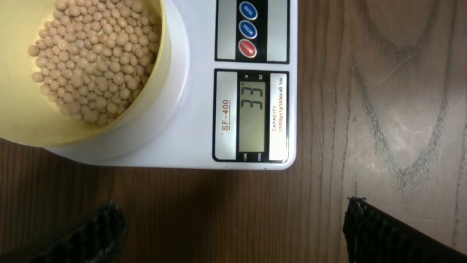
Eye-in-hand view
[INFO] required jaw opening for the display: 2 cm
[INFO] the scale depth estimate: 17 cm
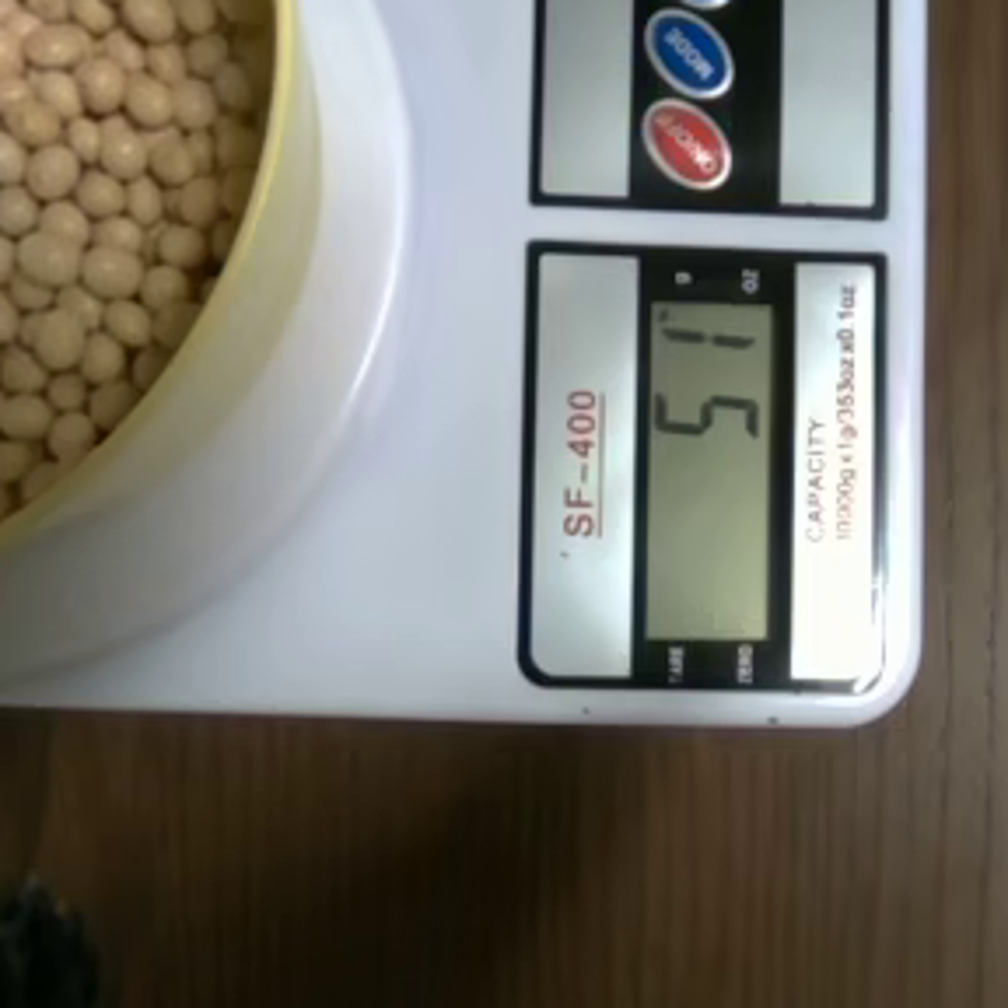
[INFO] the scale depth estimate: 17 cm
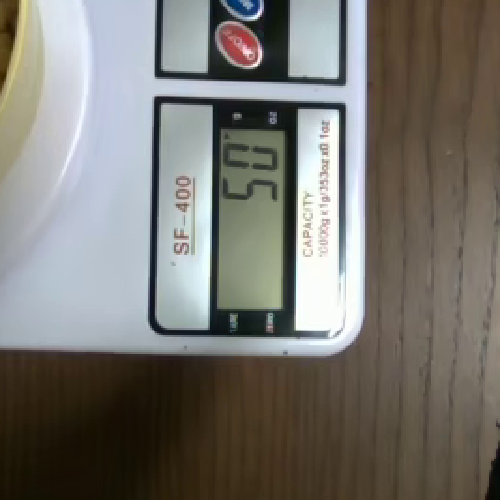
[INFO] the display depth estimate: 18 cm
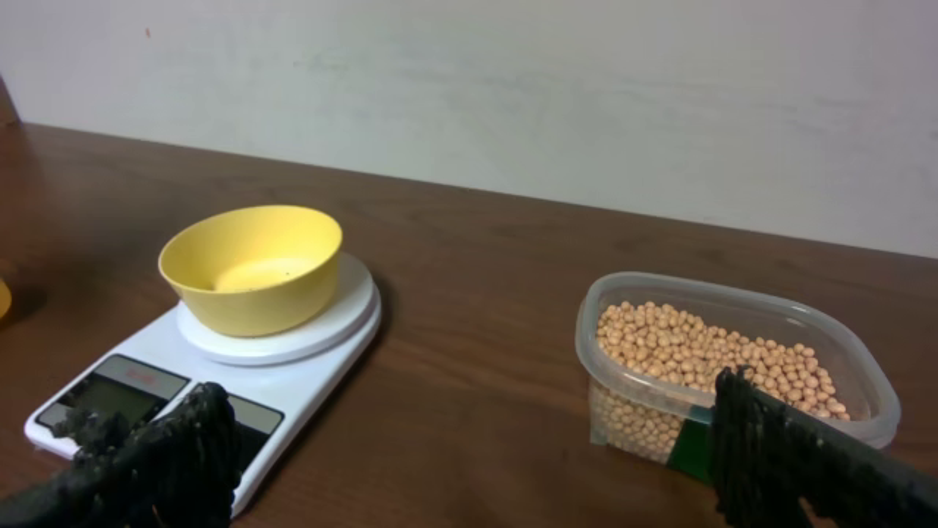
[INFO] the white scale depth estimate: 31 cm
